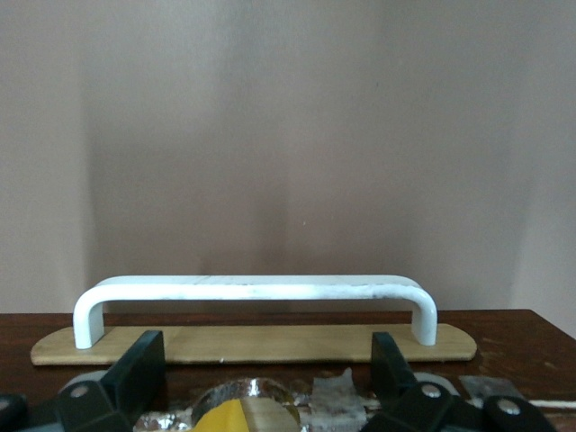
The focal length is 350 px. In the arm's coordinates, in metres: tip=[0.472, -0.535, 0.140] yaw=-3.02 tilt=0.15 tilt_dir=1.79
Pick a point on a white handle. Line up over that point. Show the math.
White handle: pixel (361, 287)
Spot straight below the gripper: (268, 351)
Gap right in the image ≈ 0.046 m
Gap up in the image ≈ 0.026 m
Image right, in the arm's axes = (cos(yaw), sin(yaw)) = (cos(-3.02), sin(-3.02)) = (-0.993, -0.121)
Image up, in the arm's axes = (-sin(yaw), cos(yaw)) = (0.121, -0.993)
Move = gap right × image right + gap up × image up = 0.046 × (-0.993, -0.121) + 0.026 × (0.121, -0.993) = (-0.043, -0.031) m
Target = tip + move = (0.472, -0.535) + (-0.043, -0.031) = (0.429, -0.566) m
Length of the move = √((-0.043)² + (-0.031)²) = 0.053 m
Lined up to begin with (within 0.02 m)? 0.053 ≥ 0.02, so no
